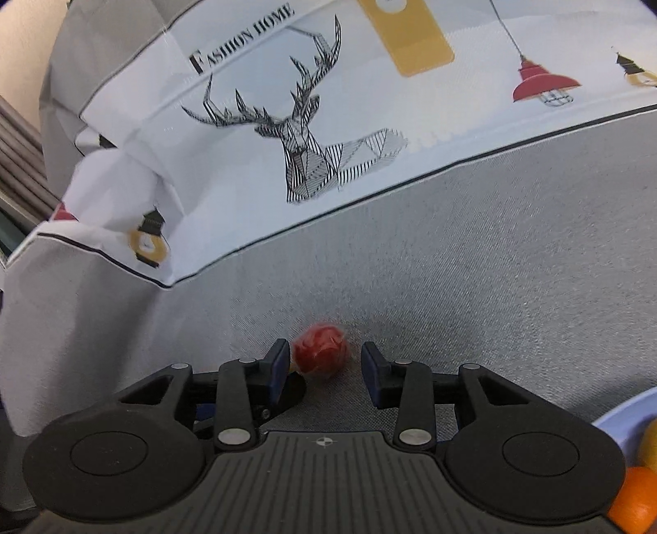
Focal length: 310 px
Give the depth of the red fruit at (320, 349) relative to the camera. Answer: 167 mm
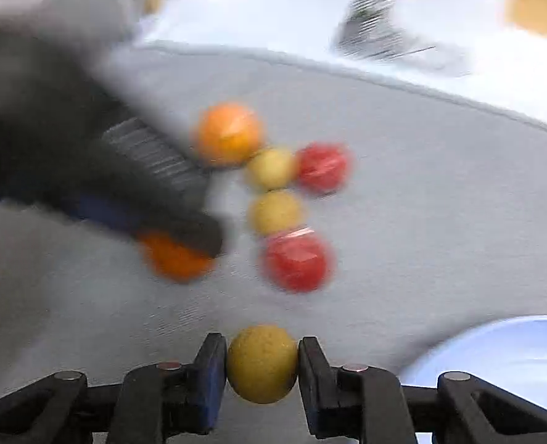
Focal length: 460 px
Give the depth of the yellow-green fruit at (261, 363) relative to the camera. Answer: 126 mm
